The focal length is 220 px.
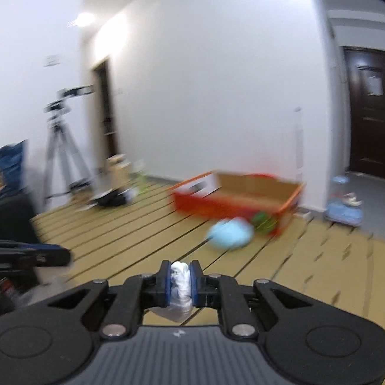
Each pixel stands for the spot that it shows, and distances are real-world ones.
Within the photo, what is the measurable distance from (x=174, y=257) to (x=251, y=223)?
0.620 ft

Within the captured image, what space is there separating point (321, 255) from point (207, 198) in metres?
0.30

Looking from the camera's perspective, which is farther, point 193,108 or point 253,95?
point 193,108

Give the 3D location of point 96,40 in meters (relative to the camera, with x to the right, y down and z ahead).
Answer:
(-1.625, -2.763, 2.963)

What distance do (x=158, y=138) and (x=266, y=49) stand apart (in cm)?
159.0

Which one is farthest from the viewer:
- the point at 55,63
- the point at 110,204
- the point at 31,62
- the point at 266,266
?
the point at 55,63

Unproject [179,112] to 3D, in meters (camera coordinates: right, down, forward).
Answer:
(-0.126, -0.840, 2.204)

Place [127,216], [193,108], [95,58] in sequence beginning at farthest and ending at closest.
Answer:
[95,58], [193,108], [127,216]

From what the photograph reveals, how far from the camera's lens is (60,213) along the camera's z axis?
2.390 feet

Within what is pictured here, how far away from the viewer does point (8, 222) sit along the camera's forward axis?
32.61 inches

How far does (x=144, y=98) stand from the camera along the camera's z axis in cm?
252.7

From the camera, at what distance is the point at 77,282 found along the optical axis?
0.35 meters

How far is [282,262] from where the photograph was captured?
381 millimetres

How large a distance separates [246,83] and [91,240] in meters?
1.68

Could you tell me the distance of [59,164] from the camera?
1.33 m

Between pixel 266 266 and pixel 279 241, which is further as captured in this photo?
pixel 279 241

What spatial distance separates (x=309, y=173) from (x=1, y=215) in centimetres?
198.3

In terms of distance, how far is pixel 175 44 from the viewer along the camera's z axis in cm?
196.3

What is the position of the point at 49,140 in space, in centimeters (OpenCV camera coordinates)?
(-98.0, -38.5, 126.8)

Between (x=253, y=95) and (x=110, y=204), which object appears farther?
(x=253, y=95)

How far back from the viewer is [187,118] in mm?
2156

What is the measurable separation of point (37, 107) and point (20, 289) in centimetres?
119.6

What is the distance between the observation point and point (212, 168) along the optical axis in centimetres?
211.1
